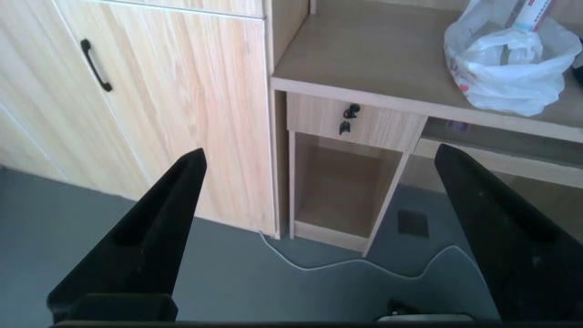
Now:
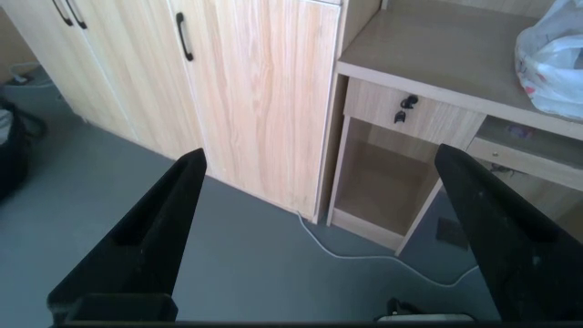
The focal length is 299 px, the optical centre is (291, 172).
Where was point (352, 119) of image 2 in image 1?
[297, 134]
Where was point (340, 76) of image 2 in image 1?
[276, 92]
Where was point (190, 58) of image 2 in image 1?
[108, 88]
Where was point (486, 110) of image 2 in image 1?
[427, 112]
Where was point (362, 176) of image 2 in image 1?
[318, 182]
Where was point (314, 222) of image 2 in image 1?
[277, 238]
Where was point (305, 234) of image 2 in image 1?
[270, 252]
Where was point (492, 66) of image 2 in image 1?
[426, 65]
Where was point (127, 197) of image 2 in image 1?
[65, 246]
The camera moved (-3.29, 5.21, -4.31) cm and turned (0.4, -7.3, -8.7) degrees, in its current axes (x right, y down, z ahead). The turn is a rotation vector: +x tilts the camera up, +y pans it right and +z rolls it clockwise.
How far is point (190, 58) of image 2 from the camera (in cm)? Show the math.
Match in image 1: (108, 88)
Lens distortion: small
Without the rotation = (108, 88) rotated by (-0.4, 7.3, 8.7) degrees = (170, 73)
Disparity in x = 170 - 190 = -20 px
Pixels from centre = 170 - 291 = -121 px
Depth = (focal length * move right - pixels from centre * move ahead) / disparity = (299 * (-3.29) - (-121) * (-4.31)) / (-20) = (-983.71 - 521.51) / (-20) = -1505.22 / (-20) = 75.3 cm
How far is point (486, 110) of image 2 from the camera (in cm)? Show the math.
Match in image 1: (427, 112)
Lens distortion: small
Without the rotation = (427, 112) rotated by (-0.4, 7.3, 8.7) degrees = (484, 136)
Disparity in y = 136 - 110 = 26 px
Pixels from centre = 136 - 172 = -36 px
Depth = (focal length * move down - pixels from centre * move ahead) / disparity = (299 * 5.21 - (-36) * (-4.31)) / 26 = (1557.79 - 155.16) / 26 = 1402.63 / 26 = 53.9 cm
